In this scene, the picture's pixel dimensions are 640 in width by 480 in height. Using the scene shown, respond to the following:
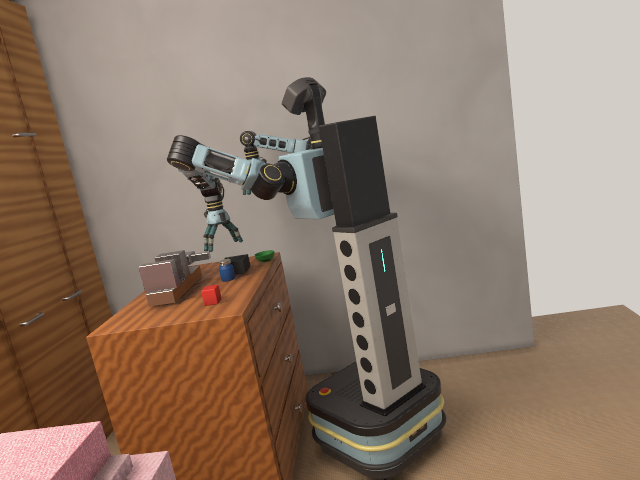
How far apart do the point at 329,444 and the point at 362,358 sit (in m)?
0.390

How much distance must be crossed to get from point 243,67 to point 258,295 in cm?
112.2

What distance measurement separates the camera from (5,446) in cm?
97.7

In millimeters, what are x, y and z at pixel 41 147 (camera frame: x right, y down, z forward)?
(-1235, -410, 2221)

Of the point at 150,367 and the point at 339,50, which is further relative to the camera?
the point at 339,50

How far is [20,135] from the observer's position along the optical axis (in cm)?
200.5

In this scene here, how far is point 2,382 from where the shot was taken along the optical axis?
1793mm

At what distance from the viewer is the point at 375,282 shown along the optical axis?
1660mm

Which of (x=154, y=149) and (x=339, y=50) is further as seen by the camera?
(x=154, y=149)

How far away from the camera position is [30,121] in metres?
2.174

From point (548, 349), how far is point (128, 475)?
6.848 feet

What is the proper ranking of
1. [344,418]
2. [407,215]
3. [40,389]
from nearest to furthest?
[344,418] → [40,389] → [407,215]

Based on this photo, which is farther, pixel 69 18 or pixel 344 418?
pixel 69 18

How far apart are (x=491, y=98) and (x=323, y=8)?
85.1 centimetres

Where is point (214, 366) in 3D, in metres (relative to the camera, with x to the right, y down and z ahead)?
(-0.337, 0.404, 1.598)

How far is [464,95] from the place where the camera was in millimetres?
2258

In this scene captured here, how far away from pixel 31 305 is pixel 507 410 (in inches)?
77.24

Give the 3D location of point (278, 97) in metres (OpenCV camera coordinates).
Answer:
(-0.192, -0.660, 2.318)

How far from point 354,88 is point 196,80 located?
734 millimetres

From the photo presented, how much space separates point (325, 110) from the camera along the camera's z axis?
231.6 cm

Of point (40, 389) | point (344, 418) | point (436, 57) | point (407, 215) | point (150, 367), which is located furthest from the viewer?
point (407, 215)

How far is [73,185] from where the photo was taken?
7.935 feet

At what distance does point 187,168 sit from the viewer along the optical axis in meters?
1.578
